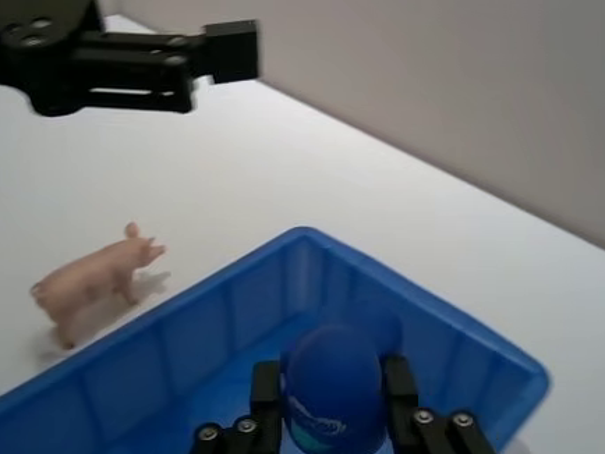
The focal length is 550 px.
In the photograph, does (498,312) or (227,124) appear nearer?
(498,312)

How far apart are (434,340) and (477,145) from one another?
0.929 ft

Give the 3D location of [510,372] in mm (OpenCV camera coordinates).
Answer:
(107, 75, 276)

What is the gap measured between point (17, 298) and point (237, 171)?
0.758 ft

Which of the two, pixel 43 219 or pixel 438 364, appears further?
pixel 43 219

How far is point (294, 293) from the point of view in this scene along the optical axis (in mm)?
375

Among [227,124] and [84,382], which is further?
[227,124]

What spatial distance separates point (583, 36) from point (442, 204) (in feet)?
0.584

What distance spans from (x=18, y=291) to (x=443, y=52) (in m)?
0.421

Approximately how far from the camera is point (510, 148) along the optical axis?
1.658 ft

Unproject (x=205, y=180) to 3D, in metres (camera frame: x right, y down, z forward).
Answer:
(-0.094, -0.045, 0.536)

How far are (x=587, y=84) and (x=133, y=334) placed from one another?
1.277 feet

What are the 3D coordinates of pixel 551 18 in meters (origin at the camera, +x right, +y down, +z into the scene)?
(0.199, -0.167, 0.436)

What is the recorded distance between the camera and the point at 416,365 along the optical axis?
0.325m

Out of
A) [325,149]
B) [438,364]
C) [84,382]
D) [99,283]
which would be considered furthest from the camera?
[325,149]

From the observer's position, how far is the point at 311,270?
0.364m

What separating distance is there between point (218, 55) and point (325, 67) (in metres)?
0.474

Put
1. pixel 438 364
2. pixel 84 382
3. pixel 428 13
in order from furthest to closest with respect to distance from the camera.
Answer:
pixel 428 13
pixel 438 364
pixel 84 382

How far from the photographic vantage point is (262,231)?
47.6 cm

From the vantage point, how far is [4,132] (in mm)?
596

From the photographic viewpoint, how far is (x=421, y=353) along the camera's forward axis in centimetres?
31.8

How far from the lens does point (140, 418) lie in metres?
0.312

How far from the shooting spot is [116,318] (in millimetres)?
386
